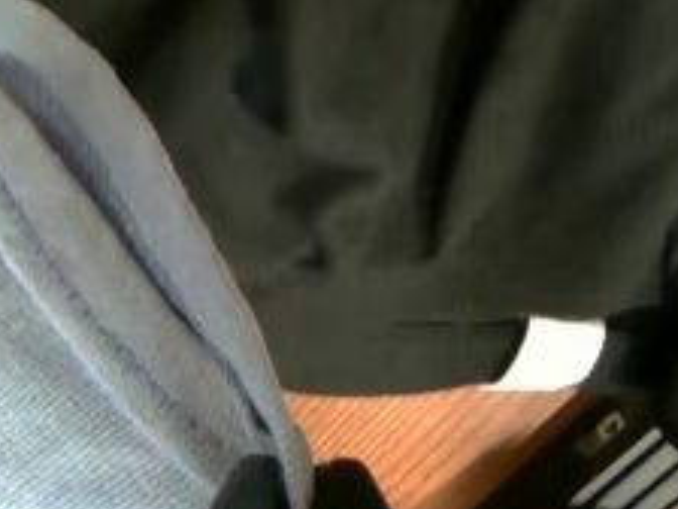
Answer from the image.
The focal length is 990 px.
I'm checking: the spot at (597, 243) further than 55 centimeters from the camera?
No.
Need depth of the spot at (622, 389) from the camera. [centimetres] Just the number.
30
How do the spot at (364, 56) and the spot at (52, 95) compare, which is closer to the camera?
spot at (52, 95)
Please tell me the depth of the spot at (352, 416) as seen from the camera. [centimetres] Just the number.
28
